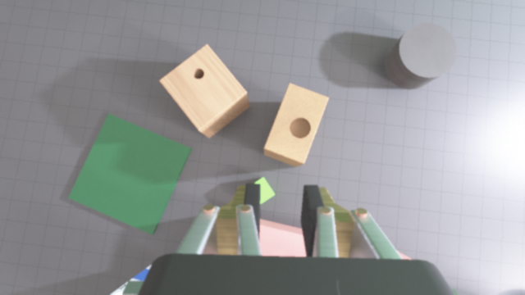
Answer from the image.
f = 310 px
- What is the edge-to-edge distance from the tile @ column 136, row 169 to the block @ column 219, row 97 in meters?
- 0.023 m
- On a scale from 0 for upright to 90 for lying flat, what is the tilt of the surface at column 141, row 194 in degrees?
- 90°
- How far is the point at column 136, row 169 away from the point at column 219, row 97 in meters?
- 0.132 m
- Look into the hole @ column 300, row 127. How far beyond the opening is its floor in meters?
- 0.009 m
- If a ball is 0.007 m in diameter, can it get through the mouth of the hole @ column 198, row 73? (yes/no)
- yes
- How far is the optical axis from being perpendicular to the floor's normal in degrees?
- 84°
